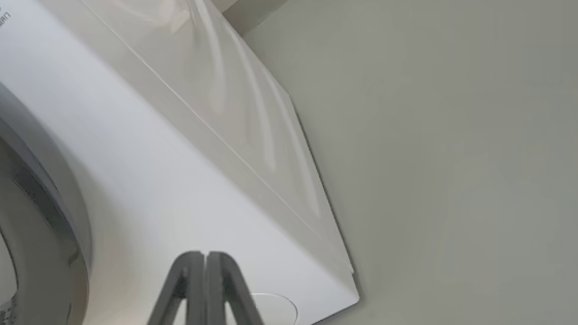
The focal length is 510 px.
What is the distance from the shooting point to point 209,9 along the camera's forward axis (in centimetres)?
64.9

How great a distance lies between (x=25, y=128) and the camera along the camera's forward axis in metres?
0.324

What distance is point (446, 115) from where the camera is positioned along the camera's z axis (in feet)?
2.074

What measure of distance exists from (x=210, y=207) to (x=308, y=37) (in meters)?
0.580

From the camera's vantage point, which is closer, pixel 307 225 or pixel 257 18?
pixel 307 225

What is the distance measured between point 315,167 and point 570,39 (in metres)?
0.301

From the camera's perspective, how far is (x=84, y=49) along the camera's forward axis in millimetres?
304

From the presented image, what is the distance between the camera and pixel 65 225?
333mm

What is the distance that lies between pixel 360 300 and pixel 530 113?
0.846ft

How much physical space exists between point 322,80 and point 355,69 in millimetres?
57

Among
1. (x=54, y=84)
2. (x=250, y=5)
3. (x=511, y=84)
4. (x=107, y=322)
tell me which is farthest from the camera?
(x=250, y=5)

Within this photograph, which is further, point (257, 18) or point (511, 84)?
point (257, 18)

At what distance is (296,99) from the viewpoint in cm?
82.4

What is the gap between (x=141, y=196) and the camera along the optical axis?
38.3 cm

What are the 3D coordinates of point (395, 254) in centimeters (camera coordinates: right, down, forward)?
(10.8, 9.7, 55.6)

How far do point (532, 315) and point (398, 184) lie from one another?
0.205 m

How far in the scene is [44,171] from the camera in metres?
0.318

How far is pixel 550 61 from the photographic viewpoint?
59.3cm

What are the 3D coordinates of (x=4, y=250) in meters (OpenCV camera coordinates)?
(-0.209, 0.066, 0.341)

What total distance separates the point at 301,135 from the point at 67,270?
1.381 feet

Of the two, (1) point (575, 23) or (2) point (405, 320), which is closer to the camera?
(2) point (405, 320)

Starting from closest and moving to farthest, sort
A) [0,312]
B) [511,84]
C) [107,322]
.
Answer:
[0,312] → [107,322] → [511,84]

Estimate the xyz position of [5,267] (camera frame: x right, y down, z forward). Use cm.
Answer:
(-21.7, 8.2, 35.4)
